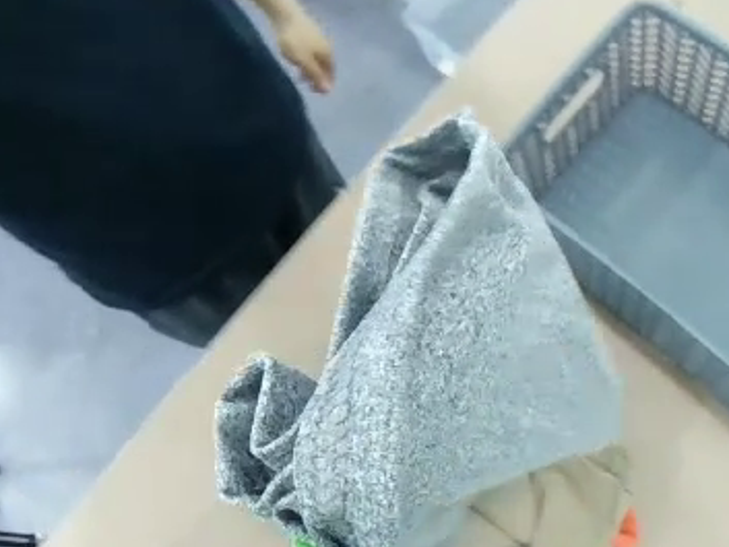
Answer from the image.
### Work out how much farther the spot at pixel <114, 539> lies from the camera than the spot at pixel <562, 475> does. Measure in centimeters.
roughly 16.3 centimetres

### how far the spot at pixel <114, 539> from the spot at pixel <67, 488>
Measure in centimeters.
roughly 113.6 centimetres

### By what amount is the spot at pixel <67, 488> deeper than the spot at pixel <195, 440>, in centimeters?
roughly 98.5 centimetres

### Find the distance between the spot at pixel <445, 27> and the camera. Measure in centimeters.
roughly 171.0 centimetres

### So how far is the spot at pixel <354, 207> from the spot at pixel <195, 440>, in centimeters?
roughly 27.4 centimetres

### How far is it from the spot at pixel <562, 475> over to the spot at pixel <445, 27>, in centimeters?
roughly 139.7 centimetres

